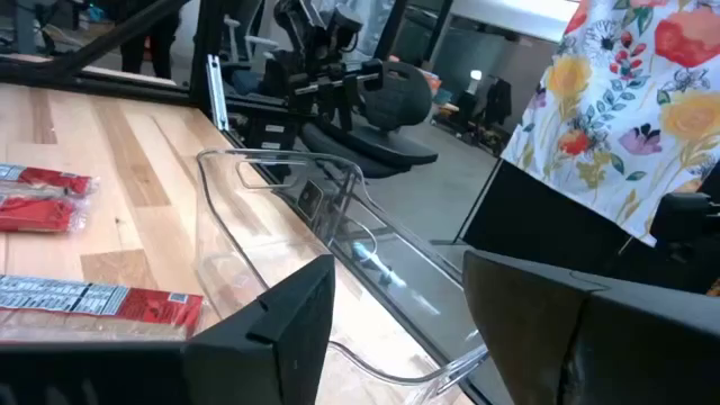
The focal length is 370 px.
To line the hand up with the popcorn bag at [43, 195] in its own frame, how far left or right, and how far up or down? It's 333 millimeters left and 58 millimeters down.
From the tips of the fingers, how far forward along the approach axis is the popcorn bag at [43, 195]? Roughly 247 millimeters.
